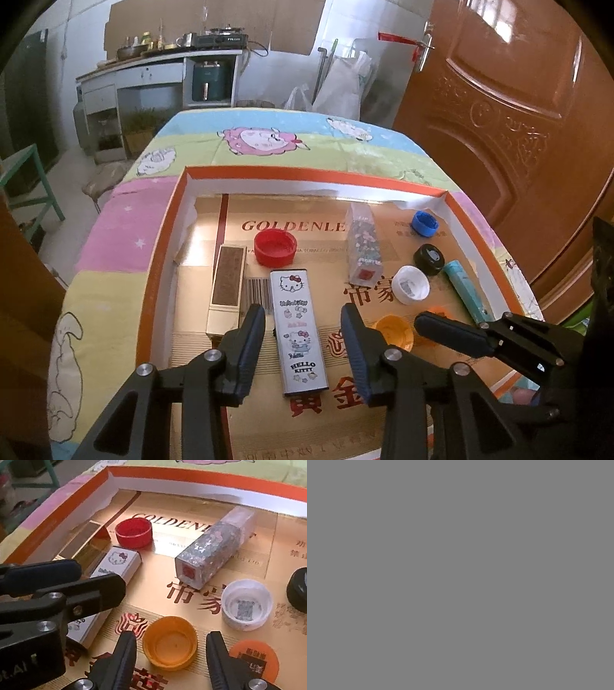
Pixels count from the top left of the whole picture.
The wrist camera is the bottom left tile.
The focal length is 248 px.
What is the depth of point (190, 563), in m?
0.151
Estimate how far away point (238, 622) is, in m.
0.133
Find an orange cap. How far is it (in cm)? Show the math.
Location: (170, 642)
Opposite edges: (169, 616), (169, 671)
Span in the image = 671 - 616 = 55 px
True span ~ 3.0 cm
Distance from the camera = focal length * true span / span in the image = 248 * 3.0 / 55 = 13.5 cm
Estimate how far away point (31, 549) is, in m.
0.190
